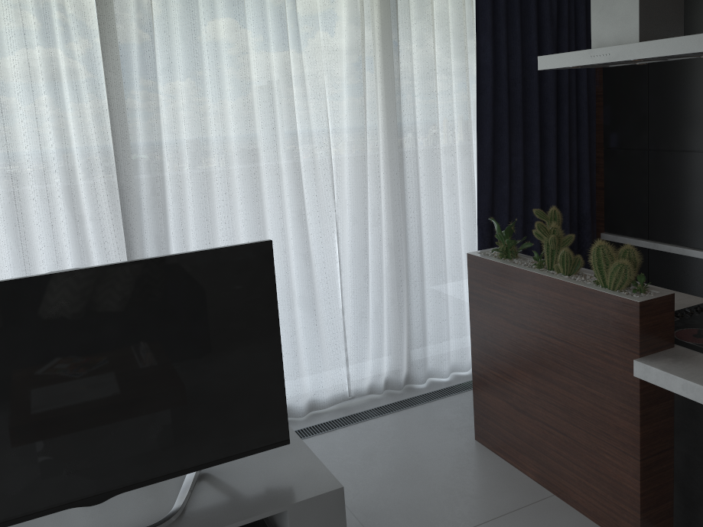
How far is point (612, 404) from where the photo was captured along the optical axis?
100 inches

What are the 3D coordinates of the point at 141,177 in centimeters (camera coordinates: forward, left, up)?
(329, 102, 42)

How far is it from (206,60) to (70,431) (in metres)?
1.96

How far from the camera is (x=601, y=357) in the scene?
2.55 m

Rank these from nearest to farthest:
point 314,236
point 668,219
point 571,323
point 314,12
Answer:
point 571,323 → point 314,12 → point 314,236 → point 668,219

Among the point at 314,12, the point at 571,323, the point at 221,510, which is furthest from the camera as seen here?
the point at 314,12

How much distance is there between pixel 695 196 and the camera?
3.77 metres

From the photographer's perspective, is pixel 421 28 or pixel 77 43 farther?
pixel 421 28

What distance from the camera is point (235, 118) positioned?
3420 mm

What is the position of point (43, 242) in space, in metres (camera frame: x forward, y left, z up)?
(3.17, 1.43, 0.10)

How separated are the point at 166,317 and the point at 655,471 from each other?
183 cm

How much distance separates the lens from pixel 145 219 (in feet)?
10.9

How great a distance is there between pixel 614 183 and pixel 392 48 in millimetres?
1741

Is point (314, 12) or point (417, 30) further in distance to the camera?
point (417, 30)

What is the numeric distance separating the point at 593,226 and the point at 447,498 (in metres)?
2.31

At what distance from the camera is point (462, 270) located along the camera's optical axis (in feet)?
13.6

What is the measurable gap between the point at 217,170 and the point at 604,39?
1.92 metres

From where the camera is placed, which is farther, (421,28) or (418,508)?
(421,28)

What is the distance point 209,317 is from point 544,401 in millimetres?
1538

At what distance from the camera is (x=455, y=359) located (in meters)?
4.27

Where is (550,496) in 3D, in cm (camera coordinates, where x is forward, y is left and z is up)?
(295, -85, -99)

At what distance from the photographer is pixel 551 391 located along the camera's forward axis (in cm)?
286

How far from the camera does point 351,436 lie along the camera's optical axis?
11.8 feet
